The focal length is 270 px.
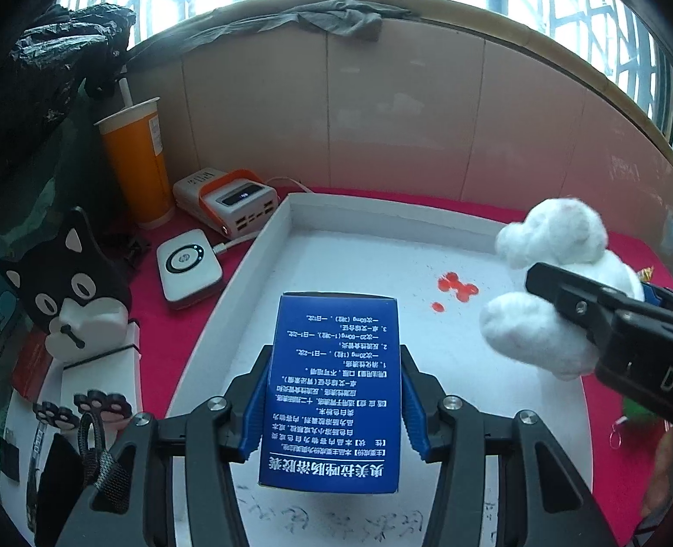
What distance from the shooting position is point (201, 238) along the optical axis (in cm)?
24.5

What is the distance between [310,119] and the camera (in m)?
0.292

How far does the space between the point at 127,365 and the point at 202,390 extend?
82mm

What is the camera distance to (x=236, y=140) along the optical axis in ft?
1.016

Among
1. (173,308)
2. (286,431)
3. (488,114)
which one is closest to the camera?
(286,431)

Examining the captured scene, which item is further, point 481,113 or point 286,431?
point 481,113

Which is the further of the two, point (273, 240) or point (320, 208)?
point (320, 208)

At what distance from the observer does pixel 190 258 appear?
223mm

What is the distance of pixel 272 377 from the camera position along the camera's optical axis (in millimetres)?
89

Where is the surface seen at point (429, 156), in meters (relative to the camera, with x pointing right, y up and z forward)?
(0.123, 0.155, 0.315)

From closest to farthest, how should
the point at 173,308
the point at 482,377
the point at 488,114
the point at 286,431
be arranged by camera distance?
the point at 286,431 < the point at 482,377 < the point at 173,308 < the point at 488,114

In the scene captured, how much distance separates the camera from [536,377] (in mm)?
154

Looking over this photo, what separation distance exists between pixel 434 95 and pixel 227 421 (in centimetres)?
35.8

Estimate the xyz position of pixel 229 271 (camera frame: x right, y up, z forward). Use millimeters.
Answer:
(-98, 2, 231)

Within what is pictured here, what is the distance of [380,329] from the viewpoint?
9.8 centimetres

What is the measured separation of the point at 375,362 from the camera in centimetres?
9.1

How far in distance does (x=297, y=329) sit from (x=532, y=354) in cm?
9.5

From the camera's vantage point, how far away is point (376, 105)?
10.84 inches

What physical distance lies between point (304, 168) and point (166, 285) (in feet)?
0.759

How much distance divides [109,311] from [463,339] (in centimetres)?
27.2

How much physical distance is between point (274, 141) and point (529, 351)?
34.5 centimetres

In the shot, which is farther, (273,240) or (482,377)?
(273,240)

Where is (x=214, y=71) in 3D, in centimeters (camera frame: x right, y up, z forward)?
(-15.3, 25.7, 23.9)
